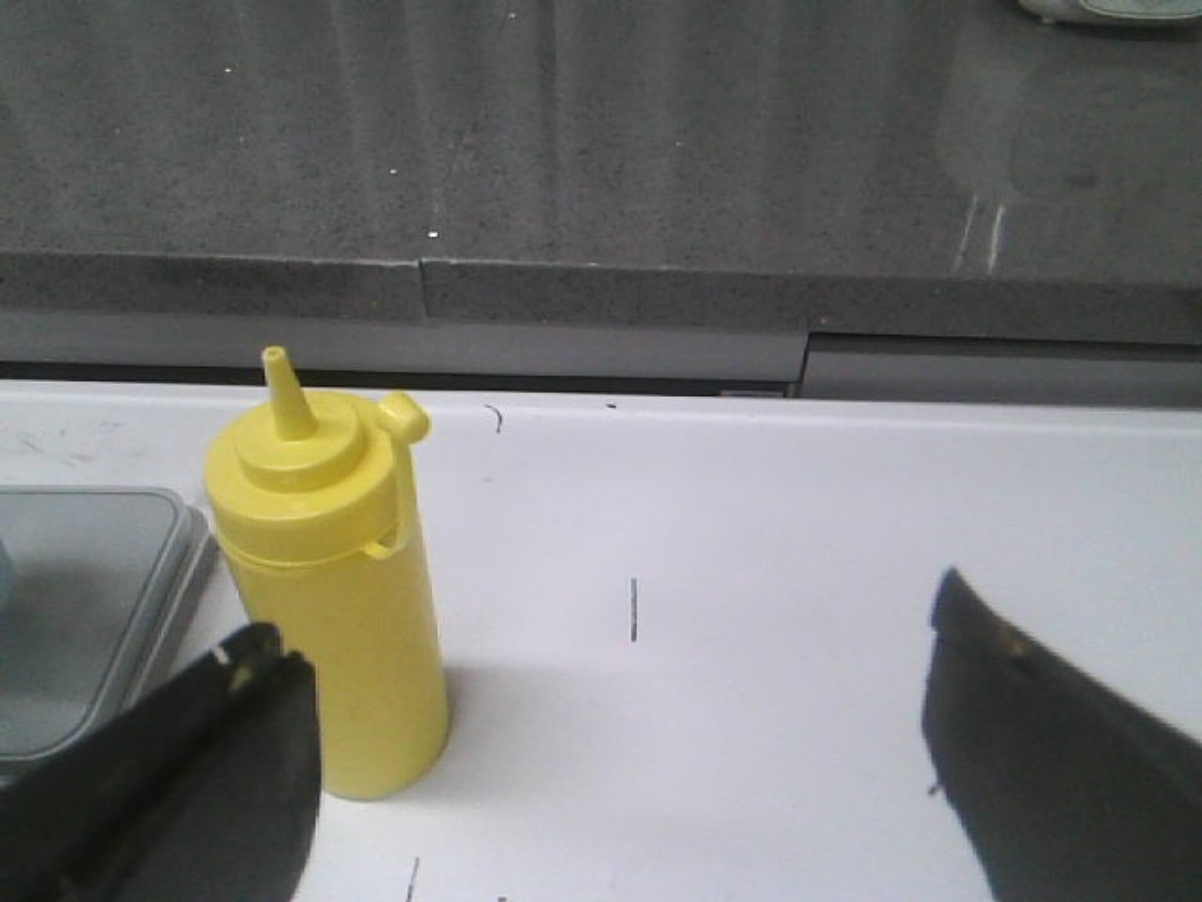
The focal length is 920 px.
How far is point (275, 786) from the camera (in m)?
0.104
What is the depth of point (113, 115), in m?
0.642
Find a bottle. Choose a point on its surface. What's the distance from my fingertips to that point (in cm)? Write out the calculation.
Where the fingertips would meet: pixel (618, 683), depth ≈ 11.7 cm
Bottle: pixel (310, 470), depth ≈ 27.0 cm
Forward = object depth − fingertip depth = 27.0 − 11.7 = 15.3 cm
Right of the fingertips ≈ -8.6 cm
Down from the fingertips ≈ -2.0 cm
Straight-line distance = √(forward² + right² + down²) = √(15.3² + (-8.6)² + (-2.0)²) = 17.7 cm
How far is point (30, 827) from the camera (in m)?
0.070
